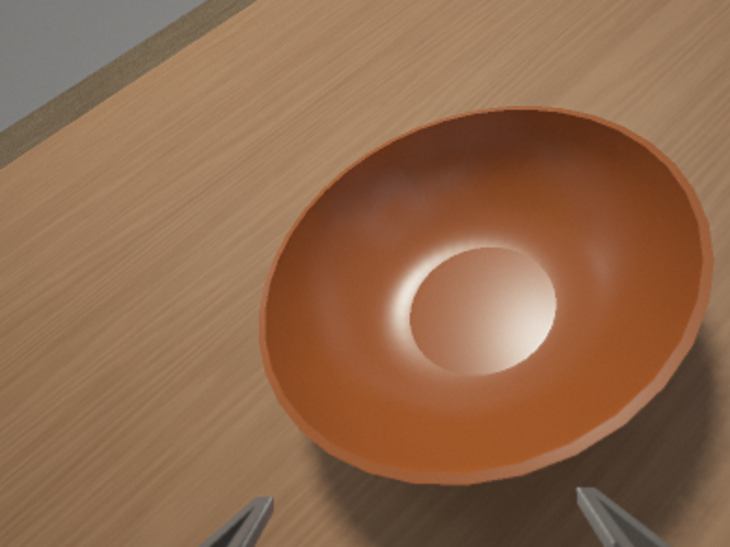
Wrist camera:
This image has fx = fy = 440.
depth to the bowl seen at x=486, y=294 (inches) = 8.5
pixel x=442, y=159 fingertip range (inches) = 6.9
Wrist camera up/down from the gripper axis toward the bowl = up
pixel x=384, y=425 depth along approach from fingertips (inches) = 2.2
